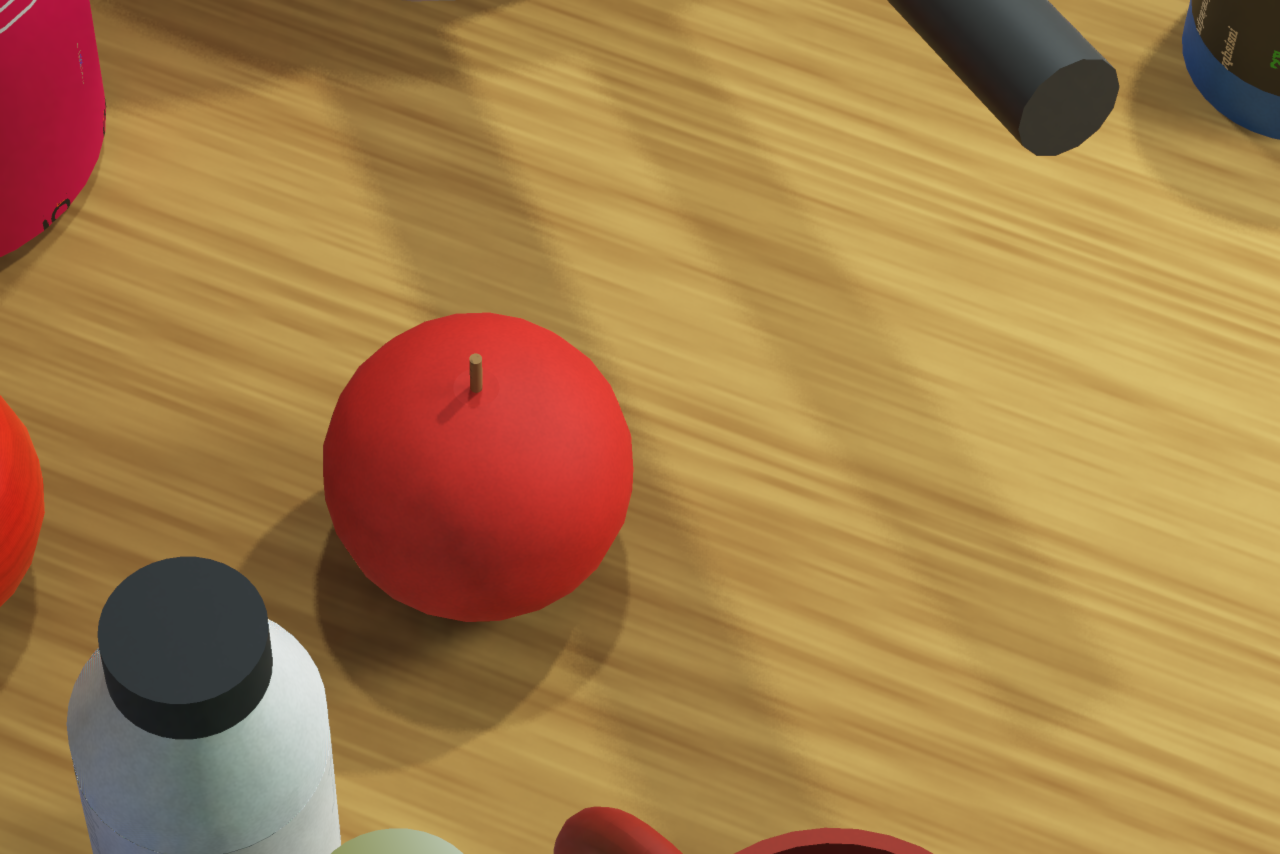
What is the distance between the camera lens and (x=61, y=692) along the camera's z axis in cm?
74.1

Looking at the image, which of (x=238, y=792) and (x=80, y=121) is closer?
(x=238, y=792)

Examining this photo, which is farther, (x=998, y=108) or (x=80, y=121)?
(x=80, y=121)

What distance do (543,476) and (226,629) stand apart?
9.8cm

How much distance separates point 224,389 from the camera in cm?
78.3

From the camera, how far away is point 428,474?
709mm

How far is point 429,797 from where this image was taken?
73.0 cm

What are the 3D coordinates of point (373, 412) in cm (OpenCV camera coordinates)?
(-5.3, -0.3, 71.7)

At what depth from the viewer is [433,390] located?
0.71 m

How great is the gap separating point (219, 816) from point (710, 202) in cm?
22.7

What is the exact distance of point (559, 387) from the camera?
719mm

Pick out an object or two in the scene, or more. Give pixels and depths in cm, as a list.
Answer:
- bottle [200, 722]: 63.0 cm

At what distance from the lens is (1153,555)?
2.512 ft

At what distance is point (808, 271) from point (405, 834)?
0.25m

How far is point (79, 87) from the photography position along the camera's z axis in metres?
0.78

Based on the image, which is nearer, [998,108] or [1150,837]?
[998,108]

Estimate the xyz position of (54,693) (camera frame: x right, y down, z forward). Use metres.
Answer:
(-0.121, 0.055, 0.741)

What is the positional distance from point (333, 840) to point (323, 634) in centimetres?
7.0
